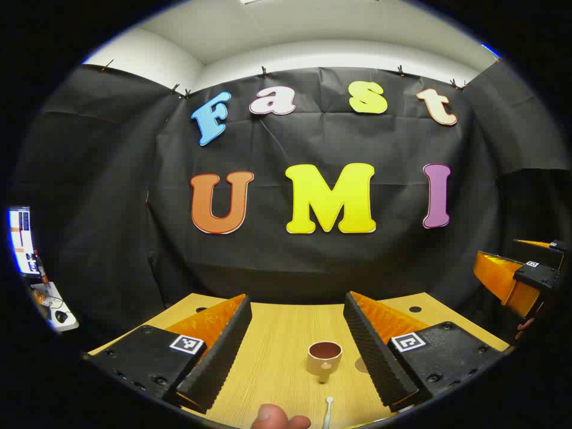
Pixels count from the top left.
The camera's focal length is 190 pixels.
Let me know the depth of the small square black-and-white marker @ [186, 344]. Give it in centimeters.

6.1 cm

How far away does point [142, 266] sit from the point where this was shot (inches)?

25.8 in

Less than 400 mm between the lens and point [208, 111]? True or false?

false

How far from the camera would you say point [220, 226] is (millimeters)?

772 mm

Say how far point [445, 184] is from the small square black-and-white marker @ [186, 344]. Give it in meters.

0.967 m

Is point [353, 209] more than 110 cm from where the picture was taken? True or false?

false

